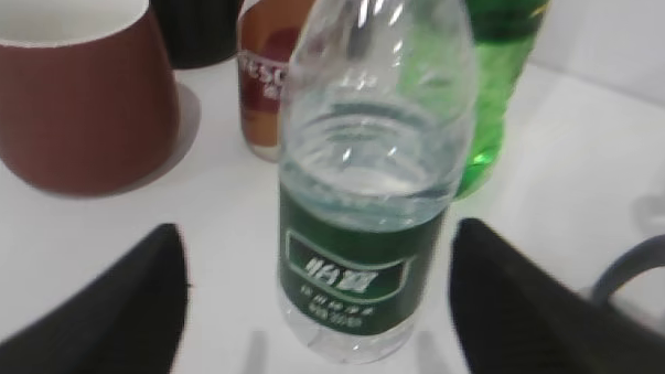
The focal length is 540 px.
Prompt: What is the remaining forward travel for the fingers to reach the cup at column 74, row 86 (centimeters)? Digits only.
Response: 12.0

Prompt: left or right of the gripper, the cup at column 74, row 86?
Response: left

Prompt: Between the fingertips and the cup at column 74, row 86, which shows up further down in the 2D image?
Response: the fingertips

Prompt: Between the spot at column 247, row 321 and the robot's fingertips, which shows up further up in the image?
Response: the robot's fingertips

